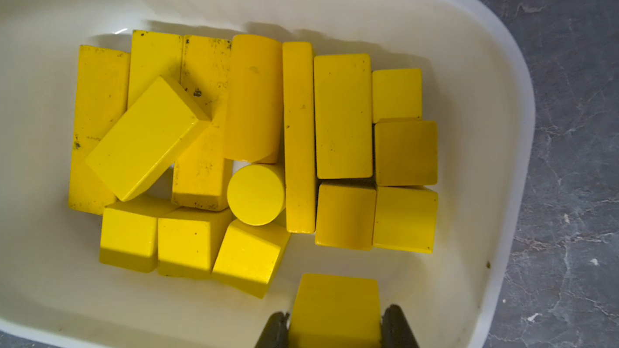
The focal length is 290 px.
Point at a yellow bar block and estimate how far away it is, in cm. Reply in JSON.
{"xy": [336, 312], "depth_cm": 9.2}
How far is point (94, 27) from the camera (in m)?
0.170
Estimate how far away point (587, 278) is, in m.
0.178
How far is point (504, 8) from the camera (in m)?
0.170
